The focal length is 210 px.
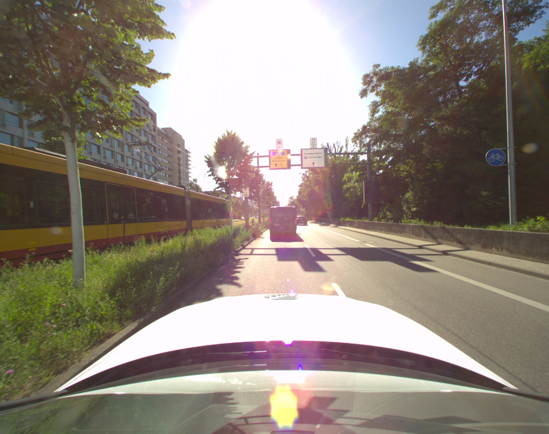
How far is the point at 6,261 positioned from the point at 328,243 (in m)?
10.7

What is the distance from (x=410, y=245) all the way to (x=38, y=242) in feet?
44.5

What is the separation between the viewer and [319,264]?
6.16m

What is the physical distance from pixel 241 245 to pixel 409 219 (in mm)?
10134

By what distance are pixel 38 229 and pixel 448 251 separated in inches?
519

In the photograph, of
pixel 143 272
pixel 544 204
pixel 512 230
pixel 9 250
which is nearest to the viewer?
pixel 143 272

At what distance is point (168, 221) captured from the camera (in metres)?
11.7

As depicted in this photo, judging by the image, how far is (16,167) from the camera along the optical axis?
5.24m

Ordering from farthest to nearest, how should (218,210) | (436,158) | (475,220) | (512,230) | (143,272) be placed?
(218,210), (436,158), (475,220), (512,230), (143,272)

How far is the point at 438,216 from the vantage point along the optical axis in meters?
11.5

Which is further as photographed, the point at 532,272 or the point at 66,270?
the point at 532,272

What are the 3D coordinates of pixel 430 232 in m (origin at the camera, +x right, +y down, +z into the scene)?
(7.43, 0.82, 10.06)

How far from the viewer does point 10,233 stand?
5.06 metres

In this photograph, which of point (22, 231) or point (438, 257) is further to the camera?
point (438, 257)

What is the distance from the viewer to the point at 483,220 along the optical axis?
347 inches

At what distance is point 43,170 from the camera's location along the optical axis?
584cm

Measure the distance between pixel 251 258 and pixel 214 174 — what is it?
7878mm

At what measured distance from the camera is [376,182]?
1779 cm

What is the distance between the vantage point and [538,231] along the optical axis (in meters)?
5.74

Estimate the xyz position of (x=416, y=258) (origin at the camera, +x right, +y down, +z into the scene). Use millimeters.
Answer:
(4673, 1431, 6973)

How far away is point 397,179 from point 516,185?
403 inches

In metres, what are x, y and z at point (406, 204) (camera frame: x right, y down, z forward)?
(8.30, -0.70, 13.29)

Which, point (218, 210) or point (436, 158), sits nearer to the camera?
point (436, 158)
